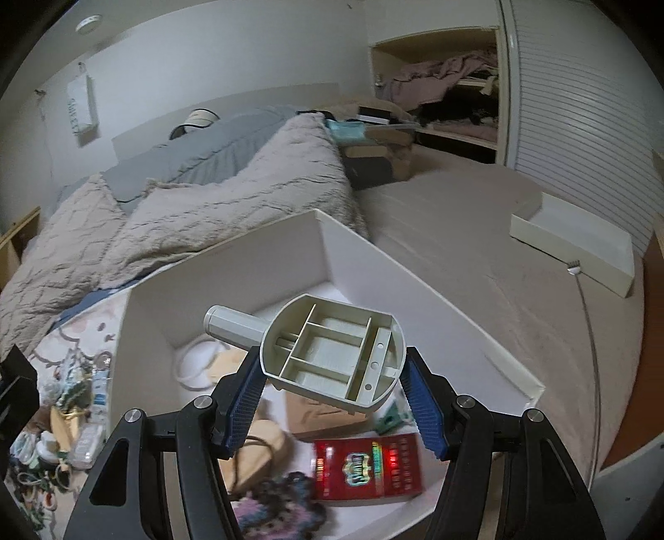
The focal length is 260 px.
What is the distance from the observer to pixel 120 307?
1.239 feet

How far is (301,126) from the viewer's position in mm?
516

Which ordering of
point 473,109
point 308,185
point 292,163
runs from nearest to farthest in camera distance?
point 308,185 → point 292,163 → point 473,109

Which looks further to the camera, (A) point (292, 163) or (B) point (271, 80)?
(B) point (271, 80)

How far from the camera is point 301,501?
0.467 feet

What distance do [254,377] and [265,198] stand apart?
1.337ft

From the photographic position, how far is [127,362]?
0.175 metres

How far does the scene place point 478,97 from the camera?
0.766 meters

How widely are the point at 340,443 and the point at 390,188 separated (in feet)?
2.223

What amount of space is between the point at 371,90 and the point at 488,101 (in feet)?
2.209

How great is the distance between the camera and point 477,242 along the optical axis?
0.443m

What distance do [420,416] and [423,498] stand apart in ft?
0.484

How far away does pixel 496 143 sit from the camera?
764 millimetres

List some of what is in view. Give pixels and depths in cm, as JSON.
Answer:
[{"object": "open white rectangular box", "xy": [436, 299], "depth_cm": 17.4}, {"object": "beige plastic handled scoop-shaped tray", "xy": [332, 353], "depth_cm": 11.4}]

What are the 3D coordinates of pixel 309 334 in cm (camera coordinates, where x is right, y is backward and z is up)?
(-1.2, -12.2, -2.3)

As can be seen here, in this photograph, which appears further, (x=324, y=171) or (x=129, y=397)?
(x=324, y=171)

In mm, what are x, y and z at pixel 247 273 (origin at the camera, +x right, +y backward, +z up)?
(-110, -312, 16)

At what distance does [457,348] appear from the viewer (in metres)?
0.169
